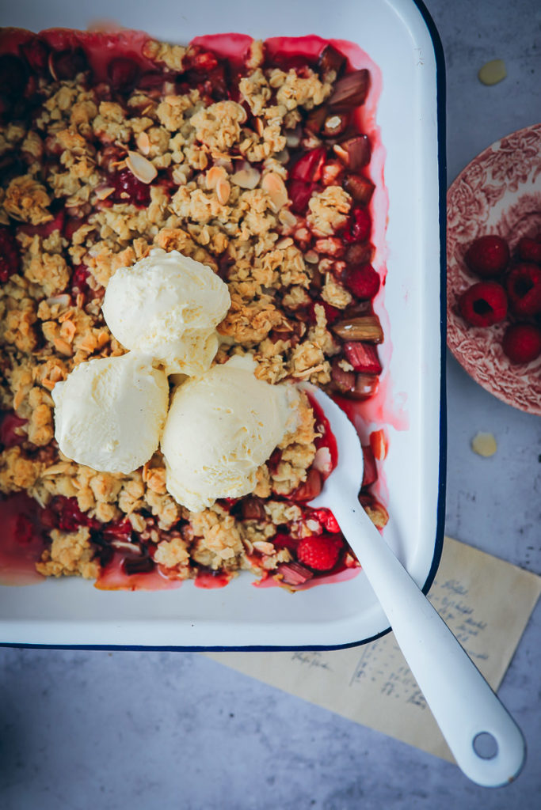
Which is closer to the camera if you compare the fresh raspberry at <483, 304> and the vanilla ice cream scoop at <225, 432>?
the vanilla ice cream scoop
Does a 8.6 cm opening suffice to grasp the vanilla ice cream scoop at <225, 432> across its width? Write 1 for yes and 0 for no.
1
How wide do my fingers need to spread to hold the fresh raspberry at <483, 304>, in cm?
2.2 cm
